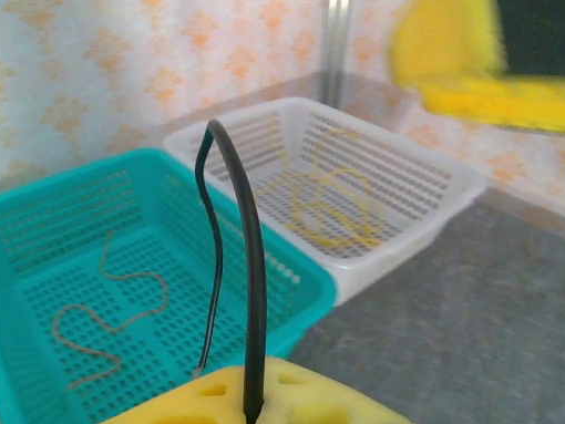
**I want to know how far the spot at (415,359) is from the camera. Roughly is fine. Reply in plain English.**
I'd estimate 17 inches.

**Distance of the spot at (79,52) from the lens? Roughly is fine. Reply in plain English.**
Estimated at 20 inches.

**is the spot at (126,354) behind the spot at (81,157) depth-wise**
No

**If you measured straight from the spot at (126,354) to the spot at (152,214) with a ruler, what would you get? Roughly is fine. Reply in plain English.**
Best guess: 8 inches.

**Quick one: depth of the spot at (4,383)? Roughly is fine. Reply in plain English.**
It's 11 inches away.

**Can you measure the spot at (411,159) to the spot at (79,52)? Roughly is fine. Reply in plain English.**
It comes to 17 inches.

